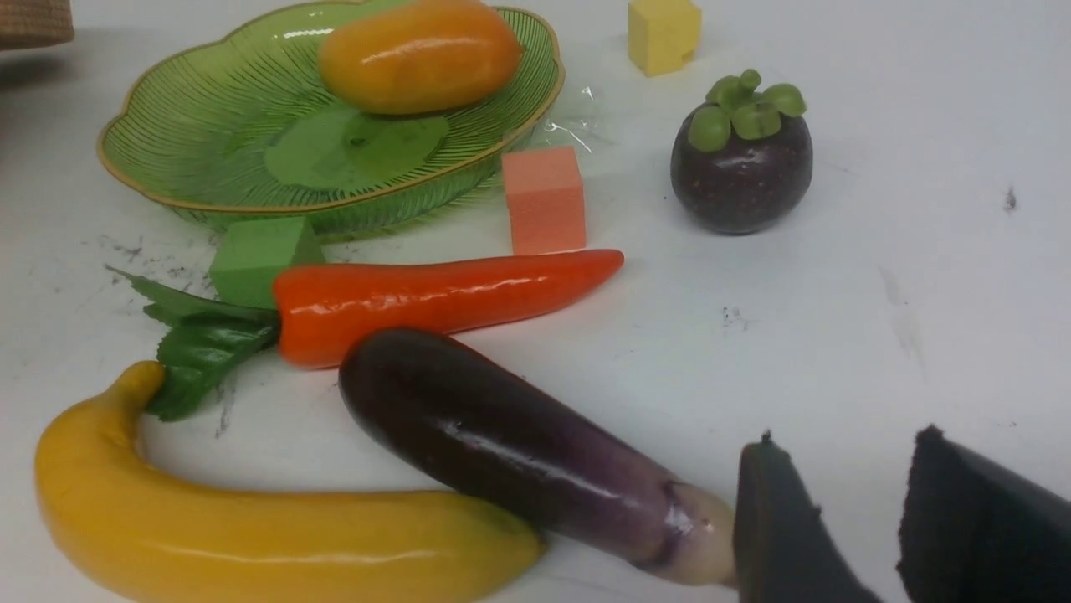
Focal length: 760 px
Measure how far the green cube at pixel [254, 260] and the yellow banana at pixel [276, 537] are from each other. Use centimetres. 14 cm
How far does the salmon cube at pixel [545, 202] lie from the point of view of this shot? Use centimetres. 34 cm
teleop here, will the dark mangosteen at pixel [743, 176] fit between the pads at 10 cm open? Yes
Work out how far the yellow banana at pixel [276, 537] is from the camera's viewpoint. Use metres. 0.22 m
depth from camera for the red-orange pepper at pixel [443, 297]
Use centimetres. 31 cm
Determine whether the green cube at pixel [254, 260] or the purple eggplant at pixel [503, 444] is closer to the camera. The purple eggplant
